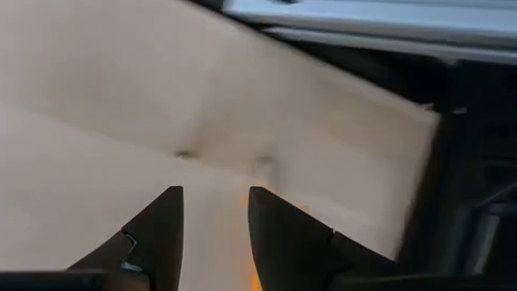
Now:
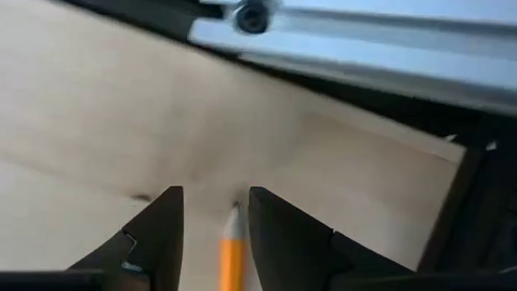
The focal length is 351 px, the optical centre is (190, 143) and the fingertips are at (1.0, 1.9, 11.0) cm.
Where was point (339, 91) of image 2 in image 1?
[342, 62]
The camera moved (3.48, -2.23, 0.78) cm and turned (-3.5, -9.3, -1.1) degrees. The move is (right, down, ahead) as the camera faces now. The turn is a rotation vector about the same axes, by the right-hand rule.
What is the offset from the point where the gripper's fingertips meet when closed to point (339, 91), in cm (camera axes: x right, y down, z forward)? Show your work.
In image 1: (342, 62)
Lens distortion: small
With the camera's turn undone = (342, 62) rotated by (3.5, 9.3, 1.1) degrees = (421, 34)
Disparity in x = 421 - 339 = 82 px
Pixels from centre = 421 - 190 = 231 px
Depth = (focal length * move right - pixels from centre * move ahead) / disparity = (351 * 3.48 - 231 * 0.78) / 82 = (1221.48 - 180.18) / 82 = 1041.3 / 82 = 12.7 cm
Right of the camera = (x - centre x) * depth / focal length = (339 - 190) * 12.7 / 351 = 5.4 cm
Down from the camera = (y - centre y) * depth / focal length = (91 - 143) * 12.7 / 351 = -1.9 cm
Offset = (right, down, depth) - fingertips = (5.4, -1.9, 12.7) - (1.0, 1.9, 11.0) = (4.4, -3.8, 1.7) cm
Would closing now pinch that exact spot? no
